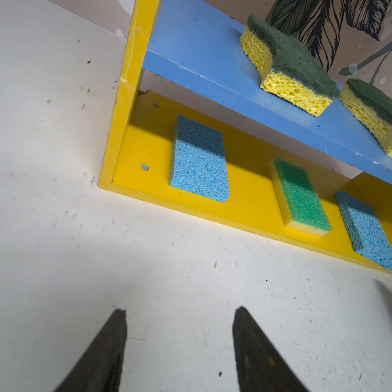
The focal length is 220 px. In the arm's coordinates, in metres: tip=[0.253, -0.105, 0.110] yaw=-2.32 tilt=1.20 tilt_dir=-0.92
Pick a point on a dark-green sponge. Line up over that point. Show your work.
Dark-green sponge: pixel (389, 125)
Where the gripper would land: (122, 349)
Gap right in the image ≈ 0.210 m
Gap up in the image ≈ 0.168 m
Image right, in the arm's axes = (cos(yaw), sin(yaw)) = (cos(-2.32), sin(-2.32)) = (-0.681, -0.732)
Image up, in the arm's axes = (-sin(yaw), cos(yaw)) = (0.732, -0.681)
Move = gap right × image right + gap up × image up = 0.210 × (-0.681, -0.732) + 0.168 × (0.732, -0.681) = (-0.020, -0.268) m
New position = tip + move = (0.253, -0.105) + (-0.020, -0.268) = (0.233, -0.373) m
Length of the move = √((-0.020)² + (-0.268)²) = 0.269 m
Lined up before moving (within 0.02 m)? 0.269 ≥ 0.02, so no
